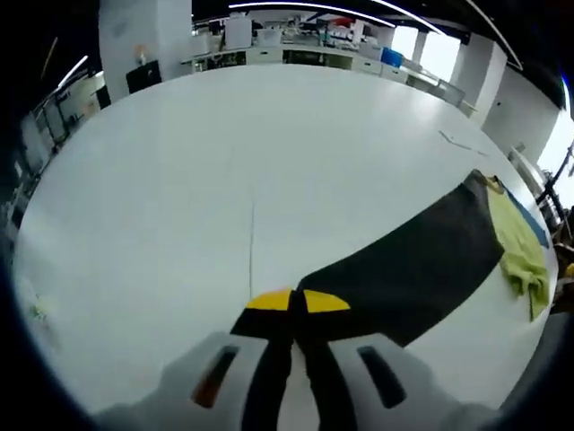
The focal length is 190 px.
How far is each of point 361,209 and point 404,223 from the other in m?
0.050

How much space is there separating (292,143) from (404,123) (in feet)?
0.937

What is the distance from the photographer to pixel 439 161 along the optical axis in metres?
0.264

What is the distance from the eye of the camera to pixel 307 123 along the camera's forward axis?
283mm

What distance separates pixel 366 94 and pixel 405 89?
0.433 m

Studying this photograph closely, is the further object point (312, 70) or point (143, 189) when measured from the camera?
point (312, 70)

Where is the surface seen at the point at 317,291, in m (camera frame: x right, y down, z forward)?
(0.016, 0.057, 0.123)

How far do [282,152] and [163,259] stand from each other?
0.596 feet

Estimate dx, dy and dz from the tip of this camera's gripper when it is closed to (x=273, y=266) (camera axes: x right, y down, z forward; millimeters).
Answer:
(-14, -7, 17)

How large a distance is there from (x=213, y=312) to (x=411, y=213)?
215mm

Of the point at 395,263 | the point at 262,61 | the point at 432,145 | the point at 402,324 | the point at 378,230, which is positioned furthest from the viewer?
the point at 262,61

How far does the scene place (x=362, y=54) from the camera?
2.039m

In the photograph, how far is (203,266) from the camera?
0.136 meters

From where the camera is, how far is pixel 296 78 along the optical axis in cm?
47.9

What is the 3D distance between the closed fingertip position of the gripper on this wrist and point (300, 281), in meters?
0.011

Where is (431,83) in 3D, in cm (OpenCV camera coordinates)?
(206.6, -190.2, 179.5)

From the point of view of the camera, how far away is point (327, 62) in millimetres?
2204

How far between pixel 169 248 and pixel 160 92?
0.683 meters

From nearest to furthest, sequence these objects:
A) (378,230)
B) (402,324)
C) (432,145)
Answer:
(402,324) → (378,230) → (432,145)

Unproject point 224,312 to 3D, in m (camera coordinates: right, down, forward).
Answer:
(-0.051, 0.074, 0.116)

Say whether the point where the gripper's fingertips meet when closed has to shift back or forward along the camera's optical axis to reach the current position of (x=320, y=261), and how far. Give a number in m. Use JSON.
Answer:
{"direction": "forward", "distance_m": 0.022}

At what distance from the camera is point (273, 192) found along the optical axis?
18.8 centimetres

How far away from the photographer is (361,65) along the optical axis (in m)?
1.629

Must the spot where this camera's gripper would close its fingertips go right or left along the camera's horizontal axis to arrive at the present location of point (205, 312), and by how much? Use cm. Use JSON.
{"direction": "left", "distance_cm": 6.4}

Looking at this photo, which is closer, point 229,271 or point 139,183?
point 229,271

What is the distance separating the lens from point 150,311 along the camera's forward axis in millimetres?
104

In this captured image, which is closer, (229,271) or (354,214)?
(229,271)
